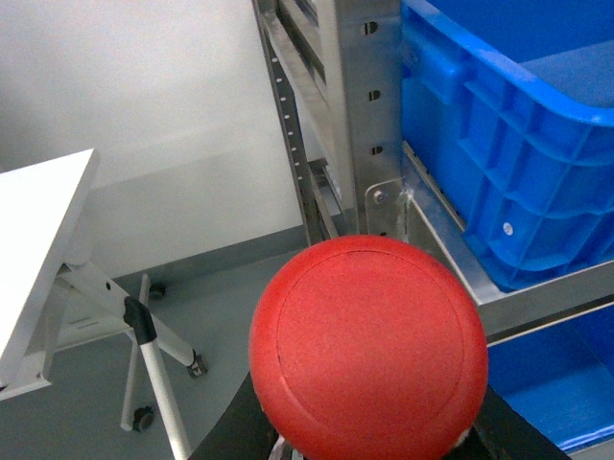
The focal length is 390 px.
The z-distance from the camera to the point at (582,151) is 20.4 cm.
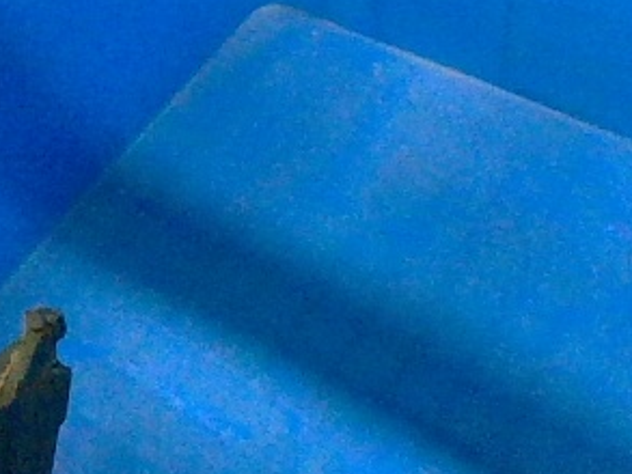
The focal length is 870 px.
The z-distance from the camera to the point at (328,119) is 38.3 cm.
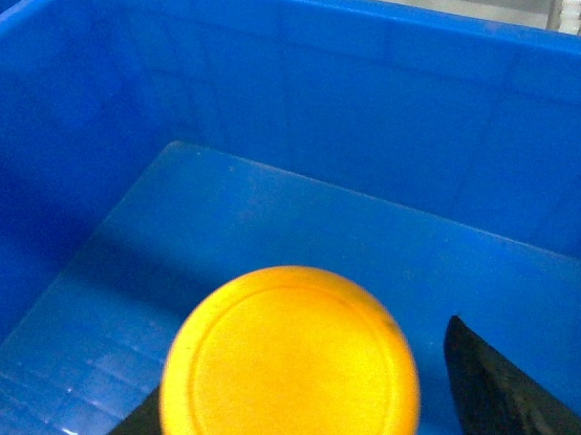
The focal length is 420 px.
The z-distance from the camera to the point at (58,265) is 33.0 cm.
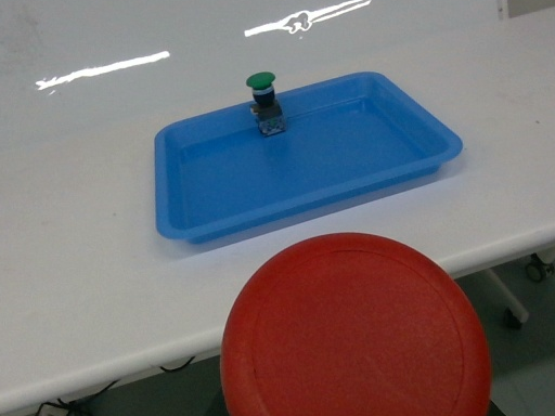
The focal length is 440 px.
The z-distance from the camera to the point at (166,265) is 43.8 cm.
